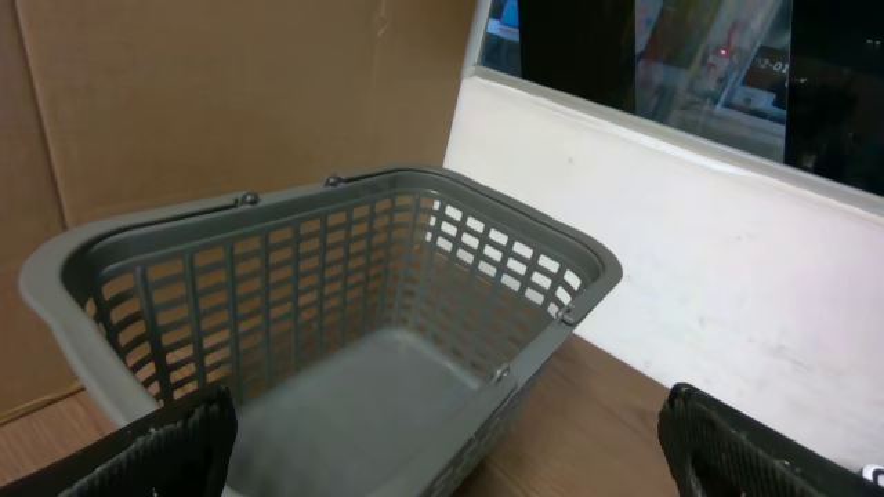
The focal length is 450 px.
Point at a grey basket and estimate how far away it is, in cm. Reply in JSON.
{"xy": [213, 290], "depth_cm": 40.2}
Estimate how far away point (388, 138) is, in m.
0.730
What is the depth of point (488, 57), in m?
0.812
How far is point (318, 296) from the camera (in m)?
0.526
